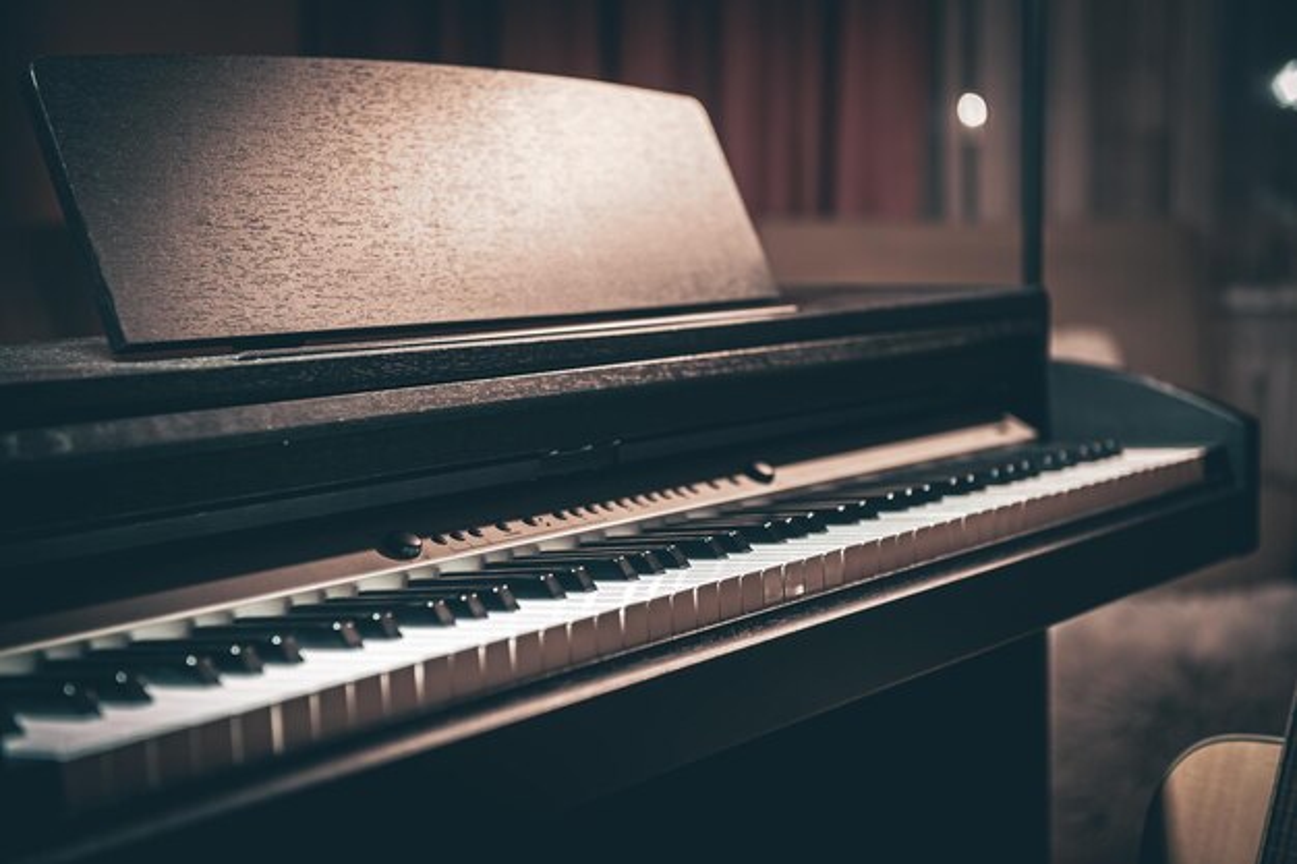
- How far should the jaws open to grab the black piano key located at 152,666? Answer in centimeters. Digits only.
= 1.3
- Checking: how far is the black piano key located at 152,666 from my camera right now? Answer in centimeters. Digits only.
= 104.6
